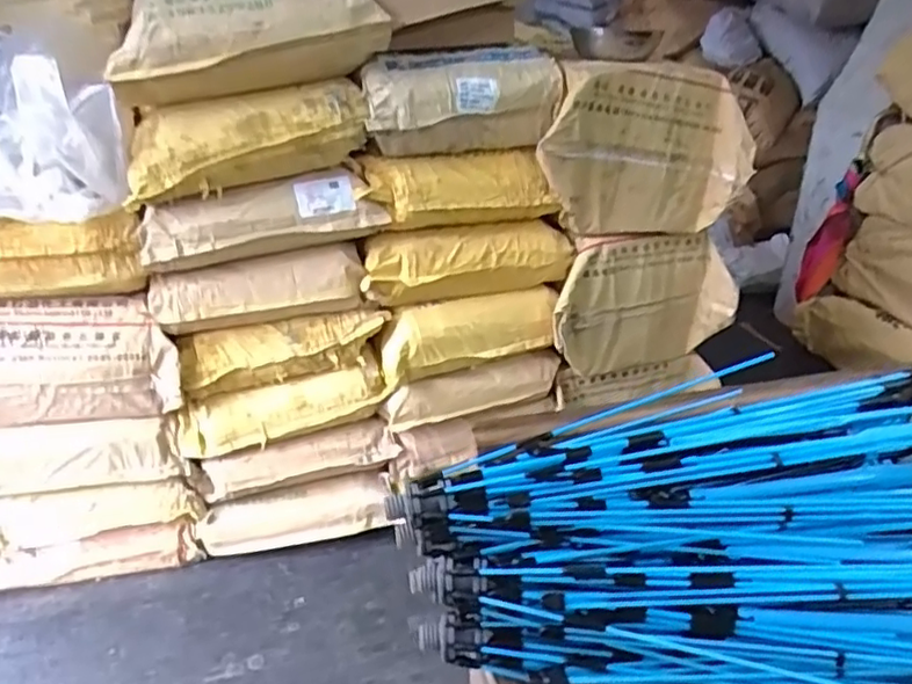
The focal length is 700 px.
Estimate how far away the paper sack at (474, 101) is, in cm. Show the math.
Edge pixels: (367, 105), (563, 93)
Actual size: about 36.6 cm
Size in pixels = sqrt((563 - 367)^2 + (105 - 93)^2) = 196 px
Distance from the camera = focal length * actual size / size in pixels = 700 * 36.6 / 196 = 130.7 cm
